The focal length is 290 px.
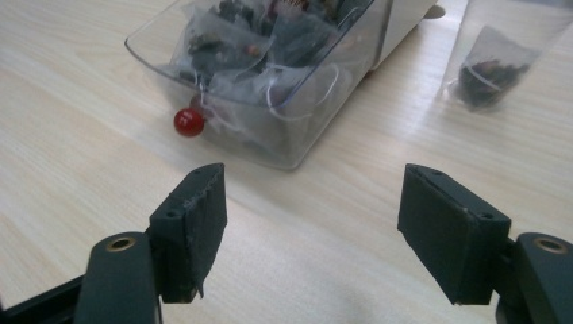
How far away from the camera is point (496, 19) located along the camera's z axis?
175 mm

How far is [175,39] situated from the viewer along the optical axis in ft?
0.658

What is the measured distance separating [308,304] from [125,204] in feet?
0.395

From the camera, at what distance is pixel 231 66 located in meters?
0.183

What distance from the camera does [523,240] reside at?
6.3cm

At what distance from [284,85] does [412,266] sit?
0.367ft

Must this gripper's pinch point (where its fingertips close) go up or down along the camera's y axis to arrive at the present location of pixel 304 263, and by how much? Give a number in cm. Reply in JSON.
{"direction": "down", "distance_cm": 4.3}

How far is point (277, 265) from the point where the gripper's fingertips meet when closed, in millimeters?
59

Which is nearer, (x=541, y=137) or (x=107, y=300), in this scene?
(x=107, y=300)

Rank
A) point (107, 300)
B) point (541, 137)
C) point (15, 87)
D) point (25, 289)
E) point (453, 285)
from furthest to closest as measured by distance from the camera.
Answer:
point (15, 87), point (541, 137), point (25, 289), point (453, 285), point (107, 300)

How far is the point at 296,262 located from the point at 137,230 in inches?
3.57

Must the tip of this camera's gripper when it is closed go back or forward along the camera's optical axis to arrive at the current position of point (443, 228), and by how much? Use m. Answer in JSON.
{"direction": "back", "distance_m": 0.036}

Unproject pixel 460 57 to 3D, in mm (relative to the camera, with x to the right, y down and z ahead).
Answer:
(125, -75, 207)

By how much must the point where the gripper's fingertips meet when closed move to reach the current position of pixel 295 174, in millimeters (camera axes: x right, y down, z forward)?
(-3, -1, 74)

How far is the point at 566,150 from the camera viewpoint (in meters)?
0.196

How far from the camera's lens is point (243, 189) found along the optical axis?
0.180 metres

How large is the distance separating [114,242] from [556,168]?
9.60 inches

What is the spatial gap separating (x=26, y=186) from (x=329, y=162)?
0.193 metres

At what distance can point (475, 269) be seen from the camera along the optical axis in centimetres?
6.9

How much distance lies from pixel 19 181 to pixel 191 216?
7.41 inches

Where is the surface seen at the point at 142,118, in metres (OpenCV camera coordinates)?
(-0.110, -0.035, 0.225)

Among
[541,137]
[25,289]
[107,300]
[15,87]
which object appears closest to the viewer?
[107,300]

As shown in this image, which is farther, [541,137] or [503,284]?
[541,137]

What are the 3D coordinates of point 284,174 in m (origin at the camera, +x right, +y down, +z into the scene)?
(-0.001, 0.008, 0.186)

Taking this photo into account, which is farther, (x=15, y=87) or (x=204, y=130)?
(x=15, y=87)

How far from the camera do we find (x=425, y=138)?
0.204 meters

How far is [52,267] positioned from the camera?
0.493 feet
